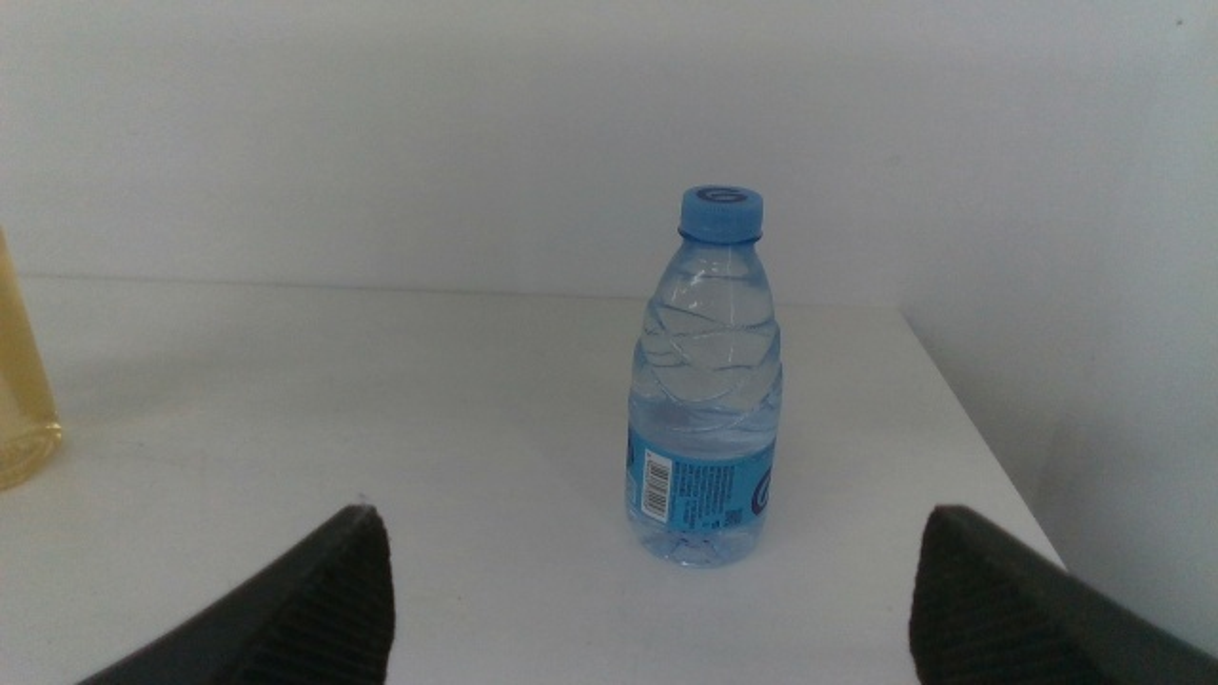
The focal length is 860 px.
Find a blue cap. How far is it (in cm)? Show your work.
Pixel: (720, 208)
Opposite edges: (682, 215), (762, 215)
Span in pixels = 762 - 682 = 80 px
Real span ≈ 3.0 cm
Distance = focal length × real span / span in pixels = 860 × 3.0 / 80 = 32.2 cm
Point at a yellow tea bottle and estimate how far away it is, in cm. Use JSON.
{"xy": [31, 430], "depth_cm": 43.0}
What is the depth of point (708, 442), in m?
0.353
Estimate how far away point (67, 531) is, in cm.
38.9
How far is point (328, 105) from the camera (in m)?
0.580
